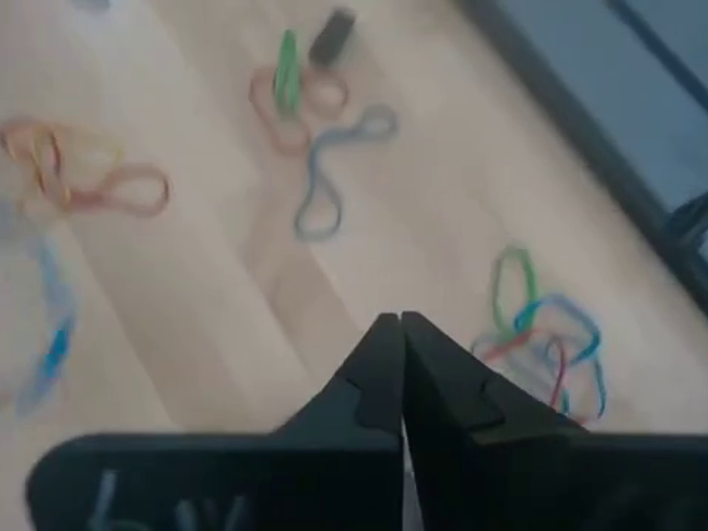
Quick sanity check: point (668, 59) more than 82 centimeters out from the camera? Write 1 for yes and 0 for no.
1
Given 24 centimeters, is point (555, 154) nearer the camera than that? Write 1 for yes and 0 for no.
0
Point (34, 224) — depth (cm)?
33.2 centimeters
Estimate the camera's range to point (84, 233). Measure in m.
0.335 meters
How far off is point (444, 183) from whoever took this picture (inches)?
15.2 inches
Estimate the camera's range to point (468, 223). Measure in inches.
14.9 inches
